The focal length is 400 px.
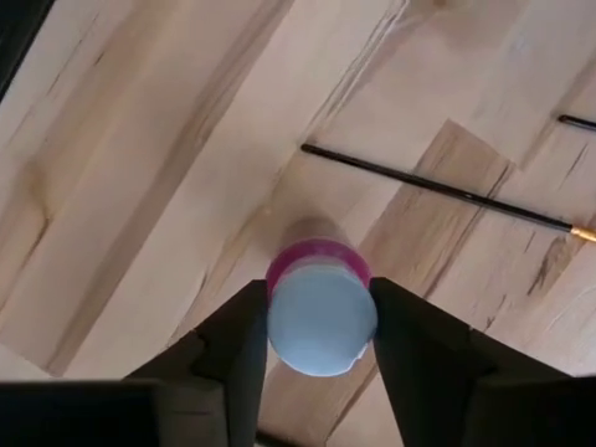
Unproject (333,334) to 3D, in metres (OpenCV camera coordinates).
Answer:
(0.008, 0.026, 0.097)

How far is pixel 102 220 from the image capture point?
19.4cm

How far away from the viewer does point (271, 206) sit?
0.631 ft

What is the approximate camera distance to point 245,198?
0.192 m

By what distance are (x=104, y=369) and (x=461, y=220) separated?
19.0cm

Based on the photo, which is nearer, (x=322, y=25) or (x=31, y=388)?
(x=31, y=388)

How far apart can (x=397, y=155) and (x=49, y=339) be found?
0.195 metres

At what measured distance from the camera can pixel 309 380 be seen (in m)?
0.200

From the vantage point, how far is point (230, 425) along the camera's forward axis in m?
0.064

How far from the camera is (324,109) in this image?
0.187 meters

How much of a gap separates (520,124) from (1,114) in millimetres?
245

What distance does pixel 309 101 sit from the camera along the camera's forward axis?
0.614ft

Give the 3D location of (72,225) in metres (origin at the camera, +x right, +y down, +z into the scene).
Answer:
(-0.110, 0.001, 0.194)

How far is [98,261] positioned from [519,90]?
214mm

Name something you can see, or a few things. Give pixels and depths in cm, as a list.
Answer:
- pale cap (322, 320): 9.6 cm
- nearby paintbrush (465, 196): 19.0 cm

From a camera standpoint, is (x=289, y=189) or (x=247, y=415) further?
(x=289, y=189)

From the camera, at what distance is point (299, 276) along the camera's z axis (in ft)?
0.315

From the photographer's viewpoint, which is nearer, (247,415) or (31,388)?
(31,388)
